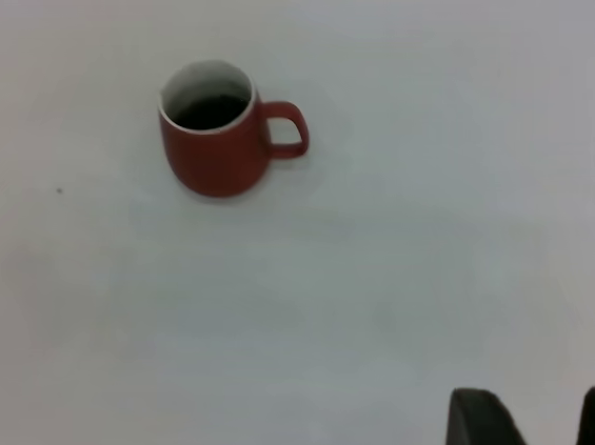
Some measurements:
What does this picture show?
A mug with a handle sits on a pale, plain surface, with dark gripper tips showing at the bottom right edge.

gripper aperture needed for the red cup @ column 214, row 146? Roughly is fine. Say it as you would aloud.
Four inches

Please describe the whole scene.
A dark red mug with a light inside and something dark in it stands on a pale, smooth surface. Most of the surface is empty apart from a small dark speck to the left of the mug. Two black tips, likely the gripper's, poke into view at the bottom right.

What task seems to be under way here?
Possibly reaching for the mug

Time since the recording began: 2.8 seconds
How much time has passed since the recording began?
2.8 seconds have passed since the recording began.

